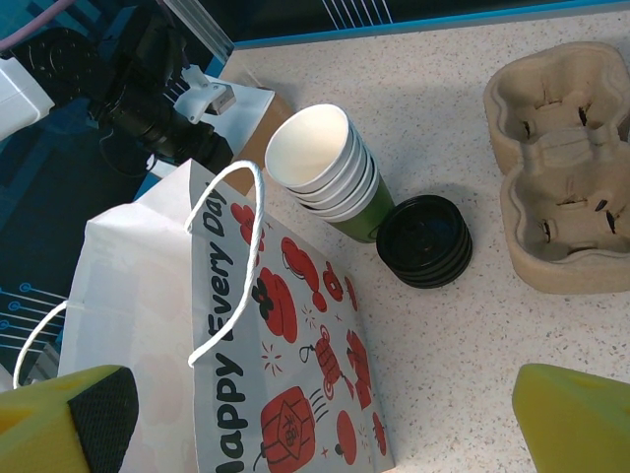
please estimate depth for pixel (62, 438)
6.9 cm from the camera.
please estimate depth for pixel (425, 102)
51.9 cm from the camera.
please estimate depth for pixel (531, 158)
32.2 cm from the camera.
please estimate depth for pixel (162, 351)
32.3 cm from the camera.
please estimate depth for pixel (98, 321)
28.3 cm from the camera.
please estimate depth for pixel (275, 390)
23.2 cm from the camera.
